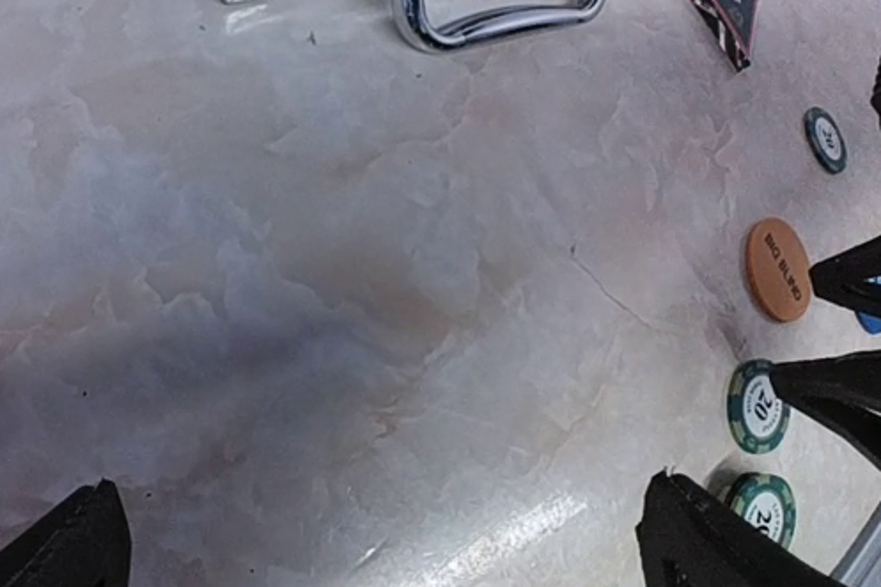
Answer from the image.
How far left or right should I steer the arm to line up with the orange disc? No need to be exact. Don't use digits.
Answer:
eighteen centimetres right
Which way is the green chip at <756, 412>, left or right of the gripper jaws?
Answer:
right
Is the dark triangular marker at <729, 7> less than 67 centimetres from where the fingers end?
Answer:
yep
